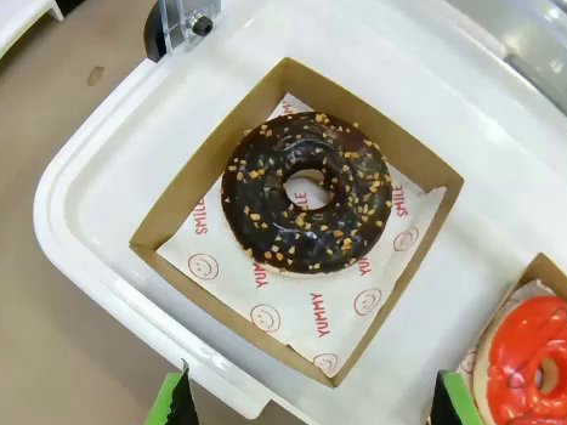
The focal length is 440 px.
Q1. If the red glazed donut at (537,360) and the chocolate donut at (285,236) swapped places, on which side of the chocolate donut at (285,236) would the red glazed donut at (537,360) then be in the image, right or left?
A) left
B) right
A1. A

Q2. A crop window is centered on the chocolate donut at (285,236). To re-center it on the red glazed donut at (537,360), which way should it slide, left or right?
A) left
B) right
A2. B

